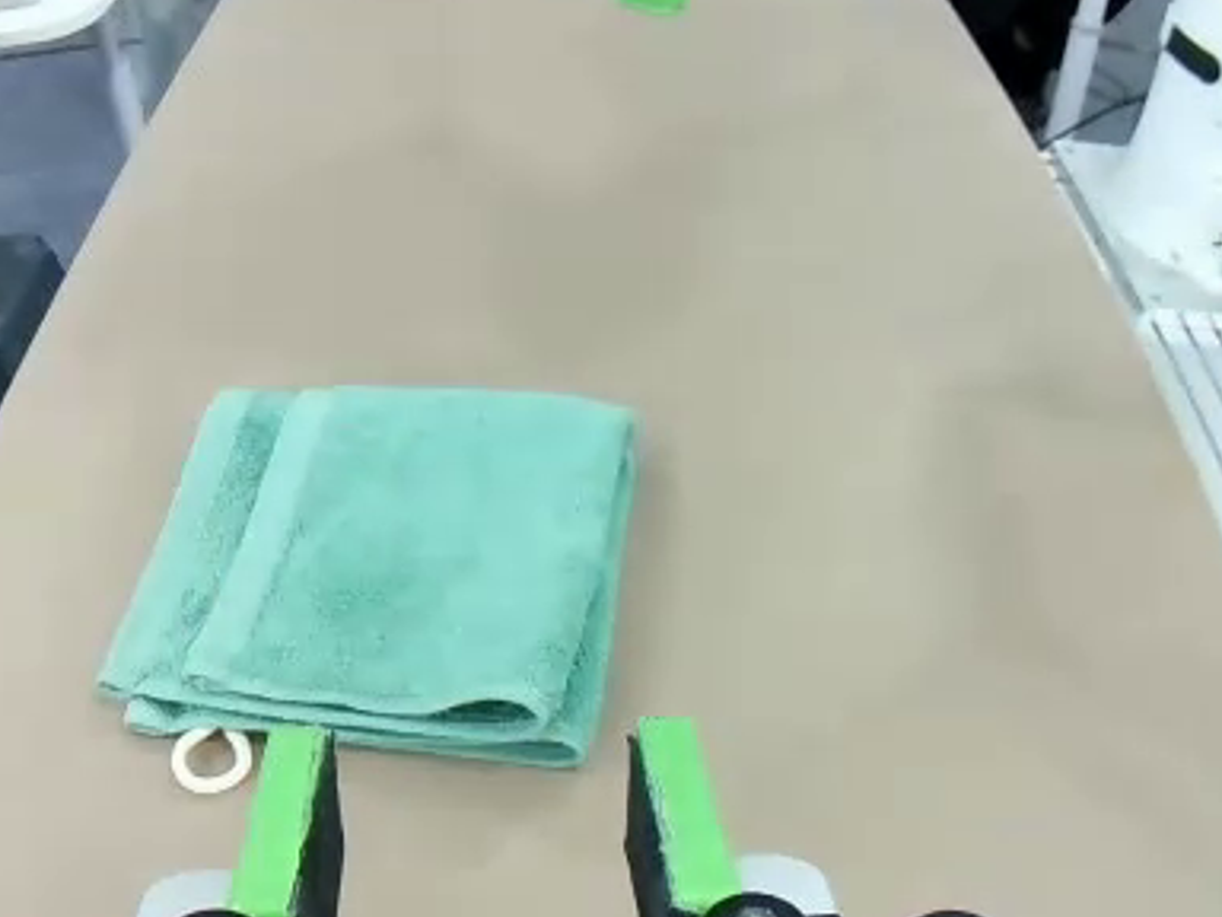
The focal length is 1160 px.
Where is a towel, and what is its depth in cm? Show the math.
Position in the image: (393, 568)
Edges: (155, 546), (618, 586)
Apparent size = sqrt((618 - 155)^2 + (586 - 546)^2) = 465 px
Actual size: about 19.8 cm
Depth = focal length * actual size / apparent size = 1160 * 19.8 / 465 = 49.4 cm
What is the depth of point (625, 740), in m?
0.417
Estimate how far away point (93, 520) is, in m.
0.503
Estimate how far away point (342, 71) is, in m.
0.779
